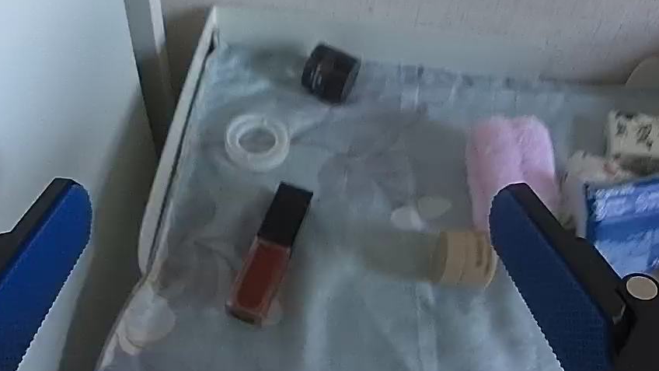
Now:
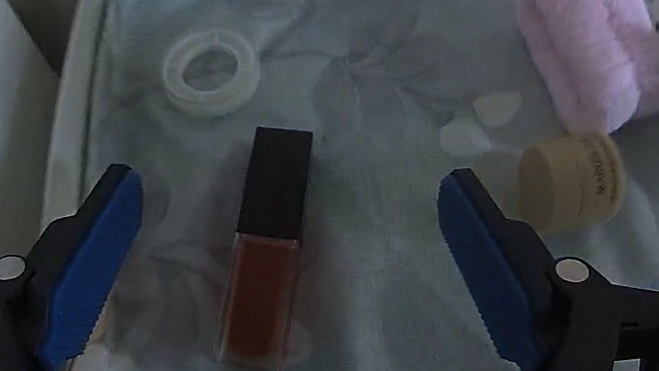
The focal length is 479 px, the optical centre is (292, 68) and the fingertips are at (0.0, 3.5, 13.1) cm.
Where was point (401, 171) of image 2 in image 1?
[361, 230]
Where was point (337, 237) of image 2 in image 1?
[312, 258]
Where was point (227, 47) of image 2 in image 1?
[271, 130]
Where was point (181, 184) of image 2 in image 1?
[224, 204]
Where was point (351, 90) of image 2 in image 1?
[343, 174]
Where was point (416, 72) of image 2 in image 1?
[387, 172]
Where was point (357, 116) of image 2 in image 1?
[343, 191]
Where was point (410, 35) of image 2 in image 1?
[390, 148]
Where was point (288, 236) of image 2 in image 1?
[287, 246]
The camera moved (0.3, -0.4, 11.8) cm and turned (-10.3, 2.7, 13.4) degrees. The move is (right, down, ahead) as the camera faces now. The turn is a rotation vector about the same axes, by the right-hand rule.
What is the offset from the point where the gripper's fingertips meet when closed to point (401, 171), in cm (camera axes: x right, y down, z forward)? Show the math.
Same point in image 1: (361, 230)
Lens distortion: too large to triangulate
Depth ≈ 18.3 cm
Right of the camera ≈ 4.3 cm
Down from the camera ≈ 4.1 cm
From the fingertips = (right, down, depth) - fingertips = (4.3, 4.1, 18.3) - (0.0, 3.5, 13.1) = (4.3, 0.6, 5.2) cm
Is that point where the fingertips would close? no
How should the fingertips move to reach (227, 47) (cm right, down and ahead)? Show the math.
Same point in image 1: (271, 130)
Lens distortion: too large to triangulate
Depth ≈ 21.4 cm
Right of the camera = (x - centre x) × depth / focal length = (227 - 292) × 21.4 / 479 = -2.9 cm
Down from the camera = (y - centre y) × depth / focal length = (47 - 68) × 21.4 / 479 = -0.9 cm
From the fingertips = (right, down, depth) - fingertips = (-2.9, -0.9, 21.4) - (0.0, 3.5, 13.1) = (-2.9, -4.4, 8.3) cm
Is that point where the fingertips would close? no
